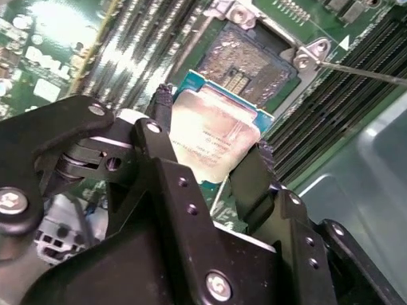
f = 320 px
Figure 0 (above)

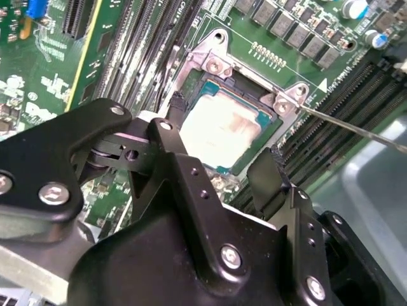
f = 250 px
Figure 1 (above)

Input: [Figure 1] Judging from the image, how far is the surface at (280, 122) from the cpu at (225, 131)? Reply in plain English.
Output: Around 0.035 metres, point to point.
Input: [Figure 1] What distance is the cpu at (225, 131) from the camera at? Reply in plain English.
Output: I'd say 0.155 metres.
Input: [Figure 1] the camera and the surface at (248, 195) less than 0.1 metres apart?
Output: No.
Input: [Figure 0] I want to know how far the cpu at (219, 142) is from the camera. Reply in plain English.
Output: Somewhere near 0.148 metres.
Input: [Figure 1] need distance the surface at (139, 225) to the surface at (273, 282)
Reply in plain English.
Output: Close to 0.040 metres.
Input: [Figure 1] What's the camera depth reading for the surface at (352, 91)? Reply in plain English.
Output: Maybe 0.144 metres.
